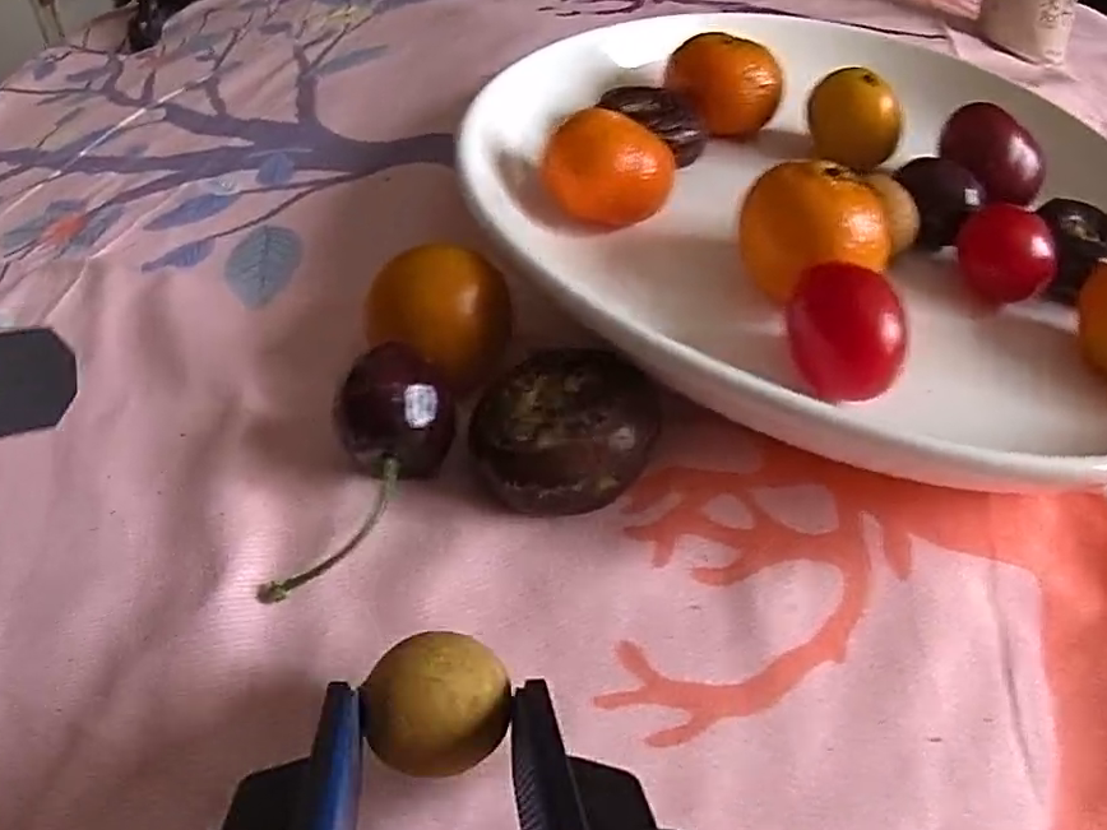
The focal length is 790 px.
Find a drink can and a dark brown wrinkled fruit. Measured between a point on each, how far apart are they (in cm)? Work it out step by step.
Drink can: at (1009, 24), depth: about 31.9 cm
Dark brown wrinkled fruit: at (563, 432), depth: about 15.5 cm
Difference in the image plane: about 43.4 cm
Depth difference = 31.9 - 15.5 = 16.4 cm
Straight-line distance = sqrt(difference in the image plane^2 + depth difference^2) = sqrt(43.4^2 + 16.4^2) = 46.4 cm
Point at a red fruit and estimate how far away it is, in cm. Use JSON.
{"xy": [846, 323], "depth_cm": 15.0}
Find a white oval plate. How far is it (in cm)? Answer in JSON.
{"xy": [995, 404], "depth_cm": 16.2}
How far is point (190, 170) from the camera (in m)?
0.296
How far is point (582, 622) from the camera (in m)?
0.152
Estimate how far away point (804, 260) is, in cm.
16.8
